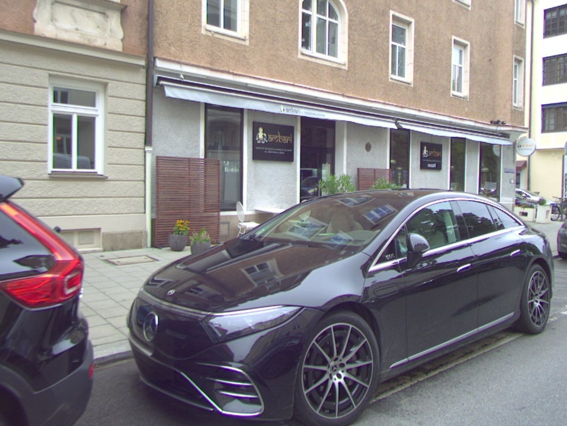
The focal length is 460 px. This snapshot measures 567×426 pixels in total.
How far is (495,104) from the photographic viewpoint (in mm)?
19716

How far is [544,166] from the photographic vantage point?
111 feet

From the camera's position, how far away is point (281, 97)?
11556 millimetres

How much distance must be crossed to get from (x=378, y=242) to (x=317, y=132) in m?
9.78

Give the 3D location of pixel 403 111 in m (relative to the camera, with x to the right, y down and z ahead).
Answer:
(3.91, -3.20, 15.32)

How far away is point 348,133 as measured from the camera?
1370cm

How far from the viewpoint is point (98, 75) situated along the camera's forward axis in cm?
864

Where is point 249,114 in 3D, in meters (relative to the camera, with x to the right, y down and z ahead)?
(-0.84, -2.32, 11.19)

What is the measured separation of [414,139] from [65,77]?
1142 centimetres

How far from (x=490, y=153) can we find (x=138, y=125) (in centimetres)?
1680

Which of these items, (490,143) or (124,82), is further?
(490,143)

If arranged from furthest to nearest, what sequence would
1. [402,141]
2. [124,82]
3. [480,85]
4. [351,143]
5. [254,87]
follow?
[480,85]
[402,141]
[351,143]
[254,87]
[124,82]

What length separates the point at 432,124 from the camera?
634 inches

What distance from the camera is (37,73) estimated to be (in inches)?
312

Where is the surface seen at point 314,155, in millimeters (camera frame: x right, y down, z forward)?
(1014, -1856, 15705)

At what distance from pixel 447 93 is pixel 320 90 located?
6943 millimetres

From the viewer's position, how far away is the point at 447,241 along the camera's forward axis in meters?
4.50

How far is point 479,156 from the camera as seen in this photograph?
2227 cm

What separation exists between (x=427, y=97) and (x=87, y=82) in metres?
11.7

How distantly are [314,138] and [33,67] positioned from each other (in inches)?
371

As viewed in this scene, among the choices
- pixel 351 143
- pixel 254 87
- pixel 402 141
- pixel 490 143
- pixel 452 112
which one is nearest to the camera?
pixel 254 87

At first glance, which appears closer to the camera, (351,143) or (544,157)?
(351,143)

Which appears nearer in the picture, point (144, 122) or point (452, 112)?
point (144, 122)
